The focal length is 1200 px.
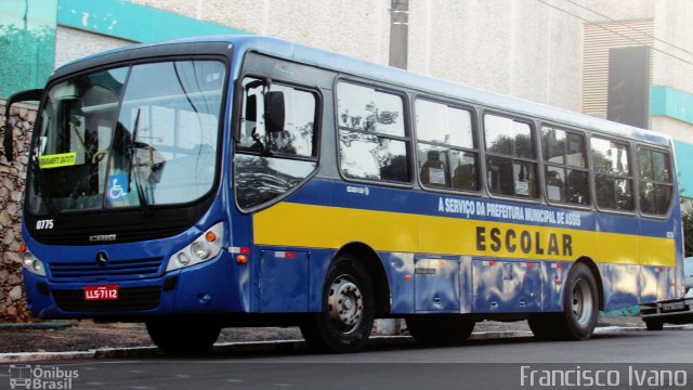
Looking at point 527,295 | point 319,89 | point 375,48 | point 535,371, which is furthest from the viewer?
point 375,48

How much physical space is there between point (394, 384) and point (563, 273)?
7.96 meters

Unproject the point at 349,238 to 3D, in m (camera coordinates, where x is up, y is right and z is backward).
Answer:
(-0.47, 0.03, -12.77)

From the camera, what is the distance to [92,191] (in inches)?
464

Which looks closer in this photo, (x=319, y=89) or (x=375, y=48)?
(x=319, y=89)

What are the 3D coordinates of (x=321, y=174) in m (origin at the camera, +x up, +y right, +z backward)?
(0.21, -0.26, -12.42)

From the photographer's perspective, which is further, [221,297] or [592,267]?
[592,267]

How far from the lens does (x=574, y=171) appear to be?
17188 millimetres

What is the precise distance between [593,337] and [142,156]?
9.29 meters

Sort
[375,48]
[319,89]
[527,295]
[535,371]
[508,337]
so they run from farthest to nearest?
[375,48], [508,337], [527,295], [319,89], [535,371]

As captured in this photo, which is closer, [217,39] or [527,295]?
[217,39]

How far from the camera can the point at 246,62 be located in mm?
11641

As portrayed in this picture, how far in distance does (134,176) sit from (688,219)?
24.7 m

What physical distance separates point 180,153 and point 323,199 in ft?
5.70

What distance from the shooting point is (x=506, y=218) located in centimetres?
1558

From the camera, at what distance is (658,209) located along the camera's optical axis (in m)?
19.1

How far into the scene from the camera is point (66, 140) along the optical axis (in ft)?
40.2

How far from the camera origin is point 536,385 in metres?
9.20

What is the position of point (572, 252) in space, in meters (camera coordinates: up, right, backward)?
(-0.82, 3.18, -16.91)

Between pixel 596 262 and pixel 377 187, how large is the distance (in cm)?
538

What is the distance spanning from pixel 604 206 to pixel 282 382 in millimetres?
9775

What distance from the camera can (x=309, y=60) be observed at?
12.5 m

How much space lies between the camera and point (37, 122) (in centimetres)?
1257
